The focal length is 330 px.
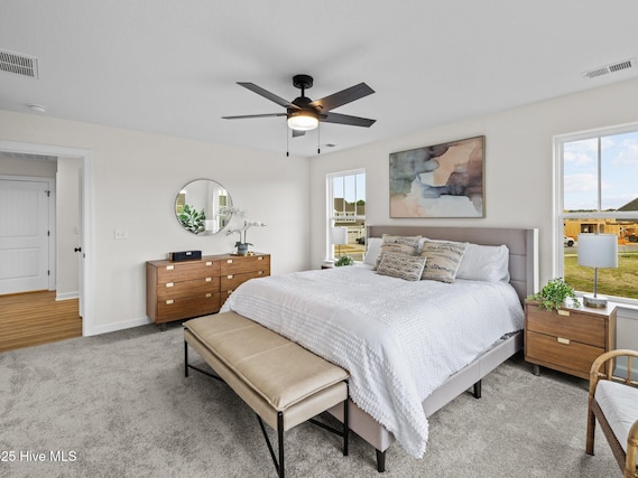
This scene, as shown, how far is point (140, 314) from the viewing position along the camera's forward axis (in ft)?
14.4

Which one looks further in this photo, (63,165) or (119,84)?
(63,165)

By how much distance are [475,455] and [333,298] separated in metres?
1.29

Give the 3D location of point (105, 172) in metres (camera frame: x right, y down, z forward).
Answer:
(-2.56, -0.80, 4.09)

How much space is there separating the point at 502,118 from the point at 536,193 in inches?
34.6

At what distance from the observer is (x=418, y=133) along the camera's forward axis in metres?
4.17

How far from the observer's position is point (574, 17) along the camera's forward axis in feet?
5.99

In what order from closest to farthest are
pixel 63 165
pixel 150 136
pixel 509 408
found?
pixel 509 408
pixel 150 136
pixel 63 165

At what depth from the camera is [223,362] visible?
7.27 ft

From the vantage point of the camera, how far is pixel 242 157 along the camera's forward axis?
5167mm

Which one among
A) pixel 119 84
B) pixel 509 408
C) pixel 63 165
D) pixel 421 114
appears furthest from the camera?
pixel 63 165

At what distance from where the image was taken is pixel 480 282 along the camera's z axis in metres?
3.05

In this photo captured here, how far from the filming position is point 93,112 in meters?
3.54

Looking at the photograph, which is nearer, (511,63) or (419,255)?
(511,63)

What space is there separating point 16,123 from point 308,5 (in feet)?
11.9

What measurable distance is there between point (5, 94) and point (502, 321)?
15.9 ft

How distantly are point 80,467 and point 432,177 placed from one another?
402 centimetres

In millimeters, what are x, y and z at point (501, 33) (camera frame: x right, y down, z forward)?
(1134, -1277, 1993)

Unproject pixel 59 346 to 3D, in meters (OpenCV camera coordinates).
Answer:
(-2.78, 1.16, 3.67)

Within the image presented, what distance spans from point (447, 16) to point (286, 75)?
1242mm

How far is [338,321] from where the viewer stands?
2.10 meters

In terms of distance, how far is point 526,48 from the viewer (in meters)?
2.16
